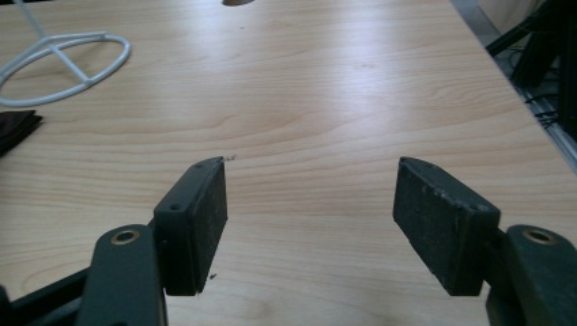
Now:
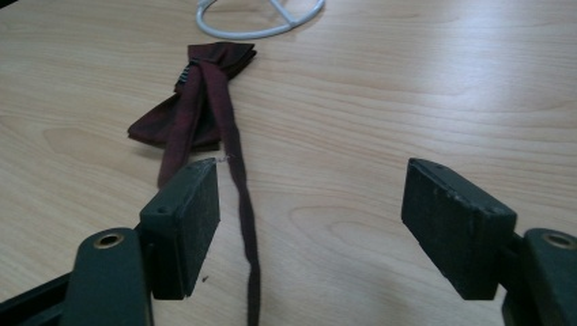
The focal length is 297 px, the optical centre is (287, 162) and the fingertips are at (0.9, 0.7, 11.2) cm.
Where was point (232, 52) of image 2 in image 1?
[11, 121]
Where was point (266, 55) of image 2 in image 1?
[55, 117]
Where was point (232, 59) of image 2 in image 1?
[8, 129]
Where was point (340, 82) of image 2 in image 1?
[119, 133]
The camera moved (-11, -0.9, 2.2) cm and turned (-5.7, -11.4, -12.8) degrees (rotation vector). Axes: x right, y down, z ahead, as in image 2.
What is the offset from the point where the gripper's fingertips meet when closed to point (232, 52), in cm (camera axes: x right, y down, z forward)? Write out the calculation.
Same point in image 1: (11, 121)
Lens distortion: small
Corrected for the turn = (11, 121) rotated by (5.7, 11.4, 12.8) degrees = (116, 51)
Parallax in x = 116 − 232 = -116 px
Pixels from centre = 116 − 287 = -171 px
Depth = (focal length × move right − pixels from centre × move ahead) / parallax = (297 × (-11) − (-171) × 2.2) / (-116) = (-3267 − (-376.2)) / (-116) = -2890.8 / (-116) = 24.9 cm
Right of the camera = (x − centre x) × depth / focal length = (232 − 287) × 24.9 / 297 = -4.6 cm
Down from the camera = (y − centre y) × depth / focal length = (52 − 162) × 24.9 / 297 = -9.2 cm
Offset = (right, down, depth) − fingertips = (-4.6, -9.2, 24.9) − (0.9, 0.7, 11.2) = (-5.5, -9.9, 13.7) cm
Between the fingers? no
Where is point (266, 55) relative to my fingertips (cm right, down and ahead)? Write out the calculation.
Same point in image 1: (55, 117)
Lens distortion: small
Corrected for the turn = (55, 117) rotated by (5.7, 11.4, 12.8) degrees = (150, 54)
Parallax in x = 150 − 266 = -116 px
Pixels from centre = 150 − 287 = -137 px
Depth = (focal length × move right − pixels from centre × move ahead) / parallax = (297 × (-11) − (-137) × 2.2) / (-116) = (-3267 − (-301.4)) / (-116) = -2965.6 / (-116) = 25.6 cm
Right of the camera = (x − centre x) × depth / focal length = (266 − 287) × 25.6 / 297 = -1.8 cm
Down from the camera = (y − centre y) × depth / focal length = (55 − 162) × 25.6 / 297 = -9.2 cm
Offset = (right, down, depth) − fingertips = (-1.8, -9.2, 25.6) − (0.9, 0.7, 11.2) = (-2.7, -9.9, 14.4) cm
Between the fingers? no
